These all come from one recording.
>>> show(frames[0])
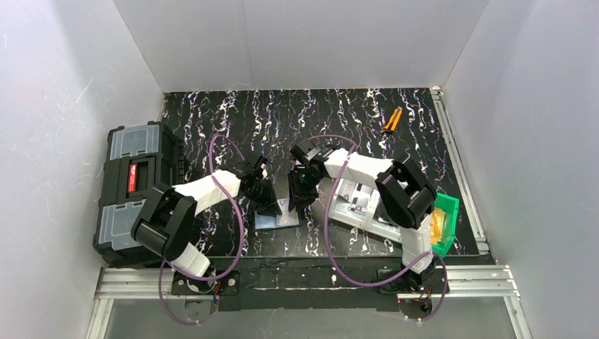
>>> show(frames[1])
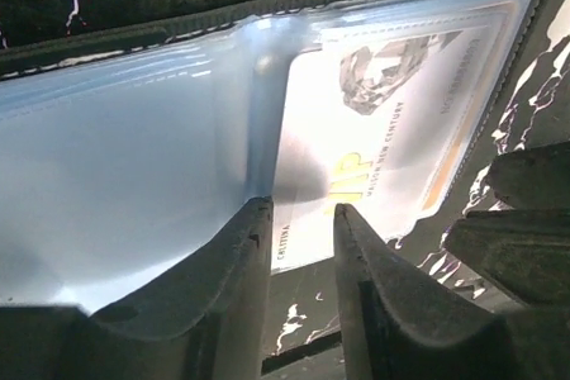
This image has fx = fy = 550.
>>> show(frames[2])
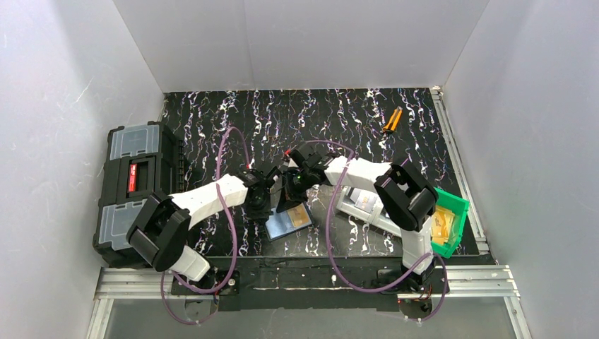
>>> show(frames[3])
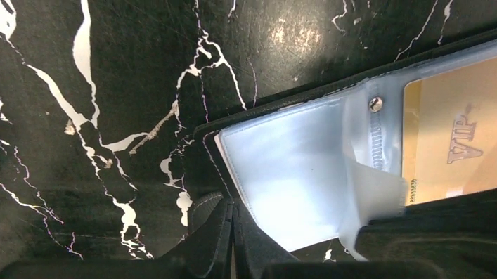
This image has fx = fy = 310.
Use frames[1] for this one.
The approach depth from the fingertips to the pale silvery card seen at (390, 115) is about 0.015 m.
